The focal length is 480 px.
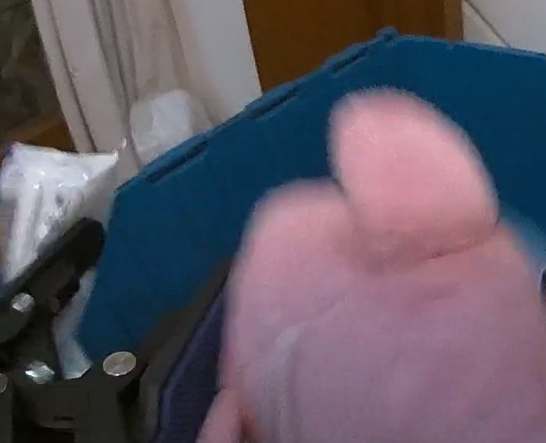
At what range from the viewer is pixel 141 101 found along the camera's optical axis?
4.542ft

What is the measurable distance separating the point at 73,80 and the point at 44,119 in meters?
0.309

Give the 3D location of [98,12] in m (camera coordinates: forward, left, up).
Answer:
(1.144, 0.495, 0.520)

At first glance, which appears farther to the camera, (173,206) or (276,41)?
(276,41)

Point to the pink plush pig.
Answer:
[407,337]

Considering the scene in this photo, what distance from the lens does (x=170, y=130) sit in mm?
1273

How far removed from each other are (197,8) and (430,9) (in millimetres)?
871

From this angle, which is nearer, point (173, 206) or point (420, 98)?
point (173, 206)

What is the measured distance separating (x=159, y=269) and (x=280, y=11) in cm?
59.3

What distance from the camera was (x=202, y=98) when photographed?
1.541m

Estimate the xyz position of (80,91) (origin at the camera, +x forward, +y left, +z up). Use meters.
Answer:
(1.215, 0.543, 0.324)

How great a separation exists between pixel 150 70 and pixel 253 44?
62.0 cm

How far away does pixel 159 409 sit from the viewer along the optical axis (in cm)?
8.4

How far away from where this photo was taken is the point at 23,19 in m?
1.380

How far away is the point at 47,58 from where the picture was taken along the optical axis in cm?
116.8

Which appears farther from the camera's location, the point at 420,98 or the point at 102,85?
the point at 102,85

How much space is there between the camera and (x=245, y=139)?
1.455 feet

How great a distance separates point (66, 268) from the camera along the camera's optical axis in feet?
0.509
